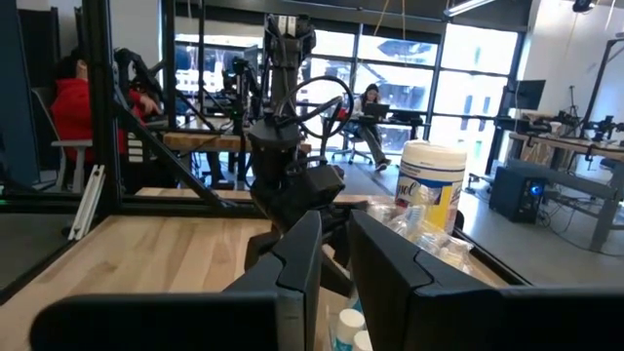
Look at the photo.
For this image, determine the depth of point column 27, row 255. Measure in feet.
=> 1.6
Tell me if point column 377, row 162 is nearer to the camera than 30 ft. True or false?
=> true
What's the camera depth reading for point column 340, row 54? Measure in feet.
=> 14.3
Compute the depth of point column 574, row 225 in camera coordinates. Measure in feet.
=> 9.2
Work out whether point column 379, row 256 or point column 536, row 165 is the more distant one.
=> point column 536, row 165
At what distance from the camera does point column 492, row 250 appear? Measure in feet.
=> 7.9
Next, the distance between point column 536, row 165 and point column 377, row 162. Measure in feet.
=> 5.6
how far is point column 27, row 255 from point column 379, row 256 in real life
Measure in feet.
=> 2.0
